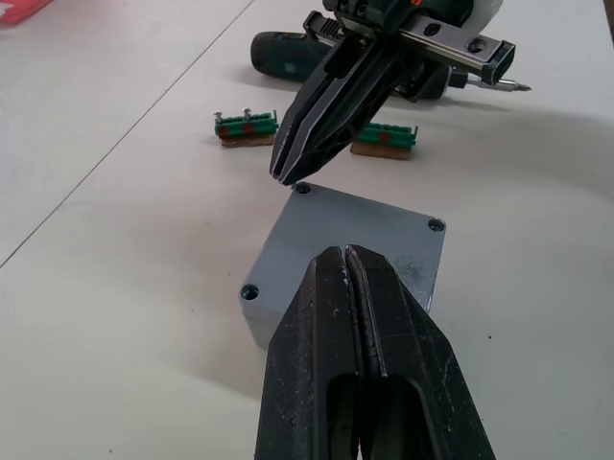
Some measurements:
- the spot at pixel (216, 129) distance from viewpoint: 11.5 inches
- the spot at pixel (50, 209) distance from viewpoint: 10.6 inches
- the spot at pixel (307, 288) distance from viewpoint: 2.9 inches
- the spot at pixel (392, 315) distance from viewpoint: 2.6 inches
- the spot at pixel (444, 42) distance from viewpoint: 5.7 inches
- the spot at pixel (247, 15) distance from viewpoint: 17.2 inches
